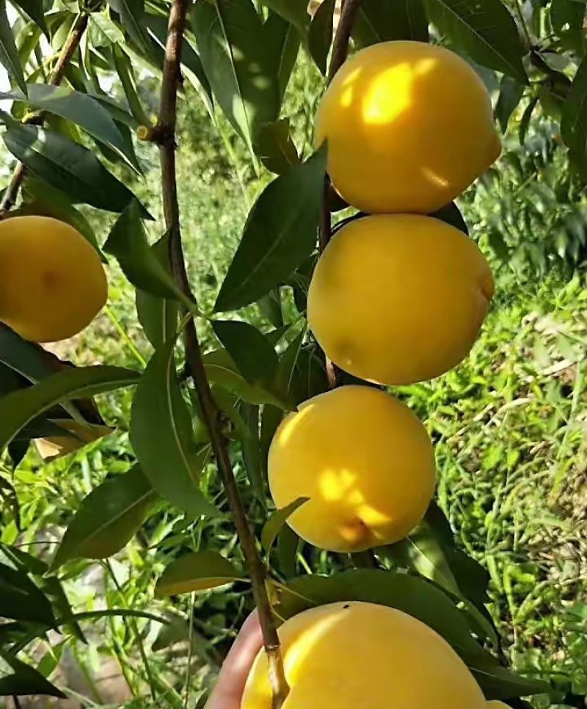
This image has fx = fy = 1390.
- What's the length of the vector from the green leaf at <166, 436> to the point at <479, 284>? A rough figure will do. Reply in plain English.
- Approximately 16 cm.
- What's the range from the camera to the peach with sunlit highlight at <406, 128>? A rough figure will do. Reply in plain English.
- Depth: 60 cm.
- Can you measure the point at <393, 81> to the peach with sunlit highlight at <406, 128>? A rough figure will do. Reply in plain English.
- Approximately 2 cm.
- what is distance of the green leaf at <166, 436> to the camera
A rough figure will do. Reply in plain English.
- 58 cm.
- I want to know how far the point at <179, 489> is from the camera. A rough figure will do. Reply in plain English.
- Close to 57 cm.
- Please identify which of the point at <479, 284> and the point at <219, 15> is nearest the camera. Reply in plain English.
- The point at <479, 284> is closer.
